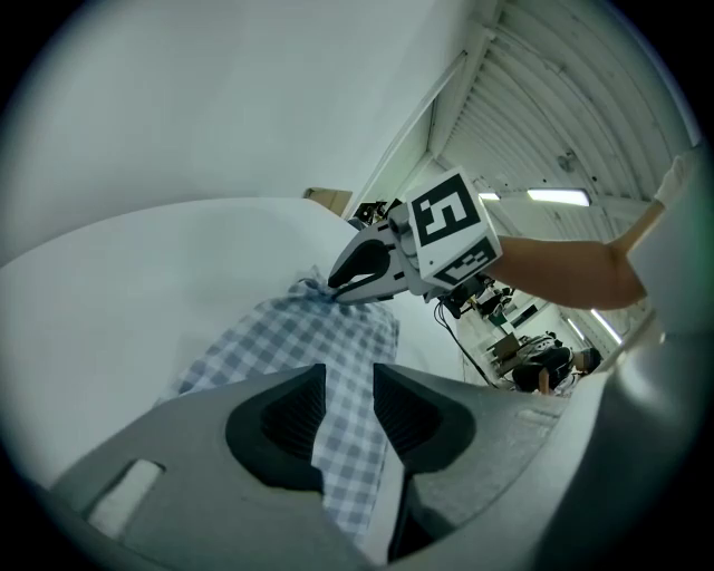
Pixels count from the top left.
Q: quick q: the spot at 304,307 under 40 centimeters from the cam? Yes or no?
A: yes
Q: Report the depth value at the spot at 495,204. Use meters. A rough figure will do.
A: approximately 3.31 meters
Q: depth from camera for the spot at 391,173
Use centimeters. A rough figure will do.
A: approximately 244 centimeters
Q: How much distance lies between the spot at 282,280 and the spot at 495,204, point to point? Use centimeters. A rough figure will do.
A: approximately 522 centimeters
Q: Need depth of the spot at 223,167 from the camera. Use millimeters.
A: approximately 317 millimeters
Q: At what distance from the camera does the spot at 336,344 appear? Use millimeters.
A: approximately 194 millimeters
